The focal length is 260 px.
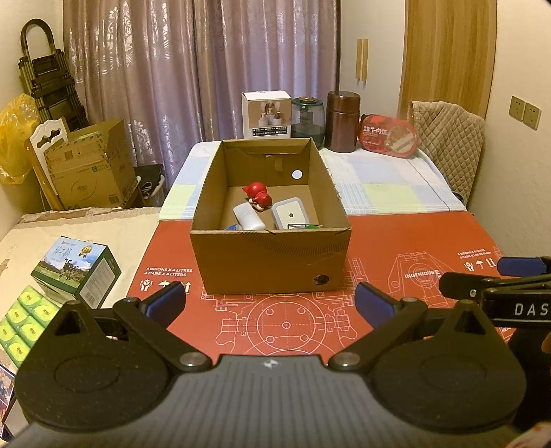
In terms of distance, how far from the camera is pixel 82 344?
2.11 inches

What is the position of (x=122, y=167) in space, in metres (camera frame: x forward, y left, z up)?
(1.140, 0.771, 0.284)

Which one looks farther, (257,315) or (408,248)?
(408,248)

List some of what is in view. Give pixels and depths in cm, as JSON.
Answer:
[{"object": "box", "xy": [270, 239], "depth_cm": 32.6}]

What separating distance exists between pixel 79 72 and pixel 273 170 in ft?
5.908

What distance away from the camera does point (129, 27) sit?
1.098 meters

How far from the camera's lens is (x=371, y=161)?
2.528 feet

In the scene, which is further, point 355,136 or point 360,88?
point 360,88

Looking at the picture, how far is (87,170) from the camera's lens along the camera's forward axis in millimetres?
984

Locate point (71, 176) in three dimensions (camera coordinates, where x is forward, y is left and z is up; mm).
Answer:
(975, 995, 227)

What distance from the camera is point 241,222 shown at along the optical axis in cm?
48.3

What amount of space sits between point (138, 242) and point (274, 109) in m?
0.665

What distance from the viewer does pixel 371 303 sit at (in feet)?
0.379

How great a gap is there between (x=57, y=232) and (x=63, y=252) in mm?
412

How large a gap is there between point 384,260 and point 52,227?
1.379 meters

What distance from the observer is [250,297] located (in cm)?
39.3

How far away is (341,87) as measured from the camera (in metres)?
1.427

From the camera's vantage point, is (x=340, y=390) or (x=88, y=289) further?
(x=88, y=289)
